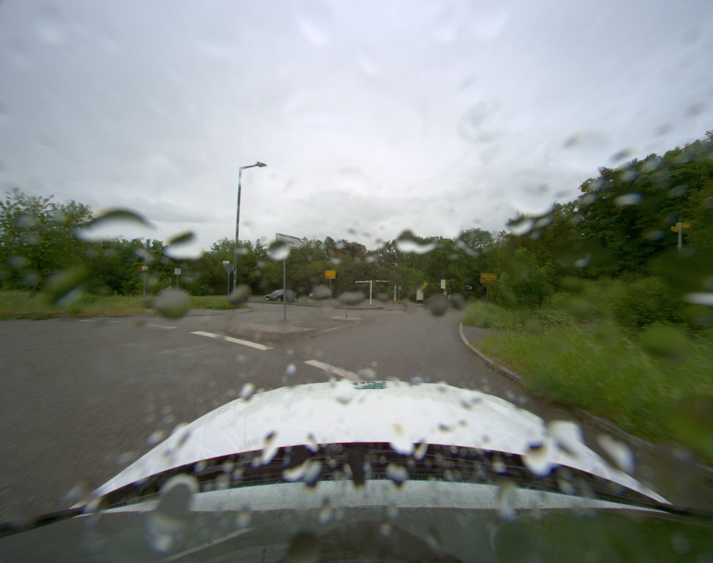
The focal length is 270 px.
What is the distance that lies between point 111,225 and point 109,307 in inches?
2536

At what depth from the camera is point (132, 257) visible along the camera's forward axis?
43.2m

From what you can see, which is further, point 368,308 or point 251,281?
point 251,281

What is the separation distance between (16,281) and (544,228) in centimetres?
4949

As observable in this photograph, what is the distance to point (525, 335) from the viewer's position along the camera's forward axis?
17.0ft

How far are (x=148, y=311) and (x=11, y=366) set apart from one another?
24.5 ft

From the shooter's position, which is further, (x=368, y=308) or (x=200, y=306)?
(x=368, y=308)

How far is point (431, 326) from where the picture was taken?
1074 cm

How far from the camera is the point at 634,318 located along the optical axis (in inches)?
266

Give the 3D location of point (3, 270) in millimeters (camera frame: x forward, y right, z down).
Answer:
(29109, -39043, -1039)

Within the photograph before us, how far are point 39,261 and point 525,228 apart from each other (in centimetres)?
3061

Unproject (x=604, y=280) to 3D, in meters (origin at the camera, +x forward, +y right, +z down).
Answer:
(24.02, 21.90, 0.03)

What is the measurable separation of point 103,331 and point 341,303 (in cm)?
2040

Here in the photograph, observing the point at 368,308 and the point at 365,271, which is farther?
the point at 365,271

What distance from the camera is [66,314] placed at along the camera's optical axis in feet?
32.8

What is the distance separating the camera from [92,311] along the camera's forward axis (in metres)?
10.4

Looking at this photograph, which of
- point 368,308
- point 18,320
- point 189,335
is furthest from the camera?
point 368,308

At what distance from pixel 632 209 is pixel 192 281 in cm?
5290

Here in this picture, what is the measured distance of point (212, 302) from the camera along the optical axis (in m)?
15.3

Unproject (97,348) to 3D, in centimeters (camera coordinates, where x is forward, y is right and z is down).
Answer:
(563, -557, 143)

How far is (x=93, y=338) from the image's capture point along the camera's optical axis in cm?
651

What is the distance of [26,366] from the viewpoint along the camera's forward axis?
4.53 m

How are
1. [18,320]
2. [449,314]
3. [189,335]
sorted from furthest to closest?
[449,314] → [18,320] → [189,335]
